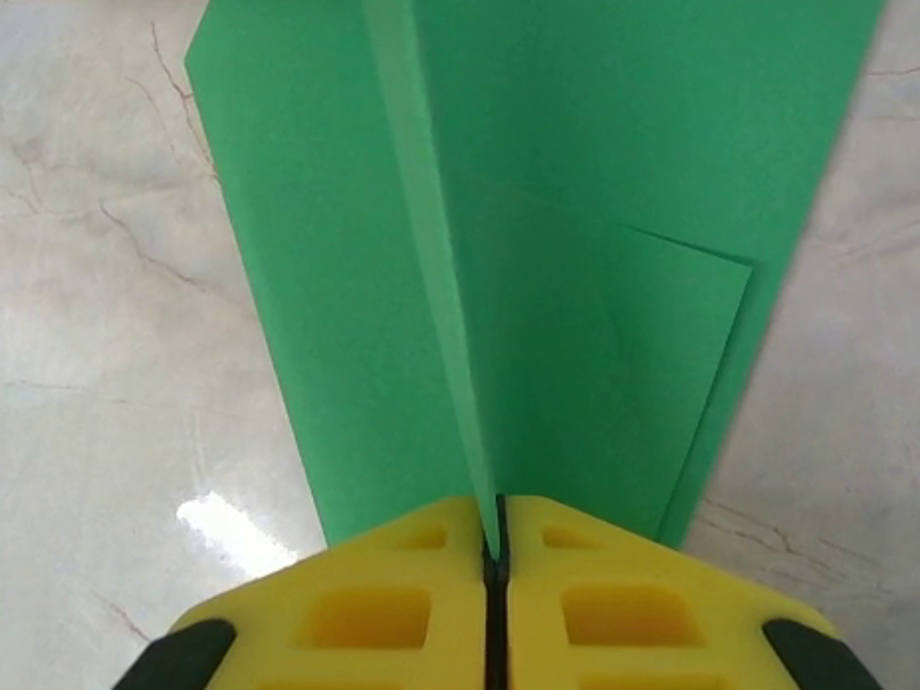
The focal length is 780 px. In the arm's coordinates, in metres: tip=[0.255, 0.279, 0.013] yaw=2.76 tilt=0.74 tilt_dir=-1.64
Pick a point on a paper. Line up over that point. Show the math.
Paper: at (447, 159)
Spot straight below the gripper: (507, 534)
Offset right in the image: about -0.007 m
Offset up in the image: about 0.049 m
Image right, in the arm's axes = (cos(yaw), sin(yaw)) = (cos(2.76), sin(2.76)) = (-0.928, 0.372)
Image up, in the arm's axes = (-sin(yaw), cos(yaw)) = (-0.372, -0.928)
Move = offset right * image right + offset up * image up = -0.007 * (-0.928, 0.372) + 0.049 * (-0.372, -0.928) = (-0.012, -0.048) m
Target = tip + move = (0.255, 0.279) + (-0.012, -0.048) = (0.243, 0.231) m
Length of the move = sqrt((-0.012)^2 + (-0.048)^2) = 0.049 m
Lined up before the move (within 0.02 m)? 0.049 >= 0.02, so no
